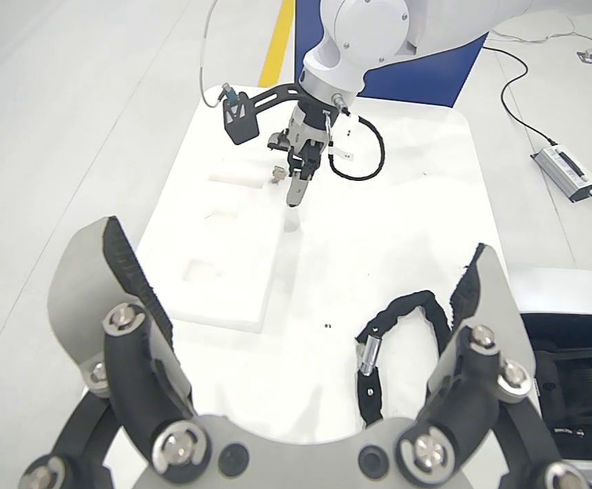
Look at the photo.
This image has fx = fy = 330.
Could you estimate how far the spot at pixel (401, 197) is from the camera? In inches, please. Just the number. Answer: 24
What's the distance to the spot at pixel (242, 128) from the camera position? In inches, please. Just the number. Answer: 15
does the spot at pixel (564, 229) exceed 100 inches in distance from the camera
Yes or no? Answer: no
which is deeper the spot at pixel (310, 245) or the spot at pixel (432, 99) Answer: spot at pixel (432, 99)
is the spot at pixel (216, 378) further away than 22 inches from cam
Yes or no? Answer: no
